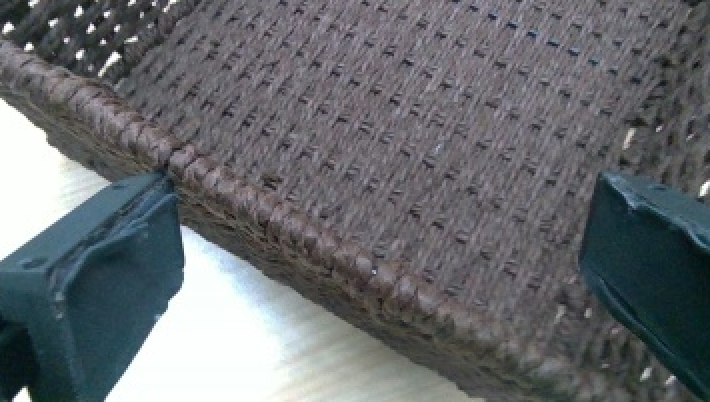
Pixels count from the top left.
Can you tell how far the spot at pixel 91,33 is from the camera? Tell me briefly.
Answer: Somewhere near 0.201 m.
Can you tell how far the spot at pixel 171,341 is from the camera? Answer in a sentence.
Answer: It's roughly 0.189 m from the lens.
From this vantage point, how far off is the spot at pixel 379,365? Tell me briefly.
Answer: Estimated at 0.188 m.
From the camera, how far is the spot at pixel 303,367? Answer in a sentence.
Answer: The depth is 0.187 m.
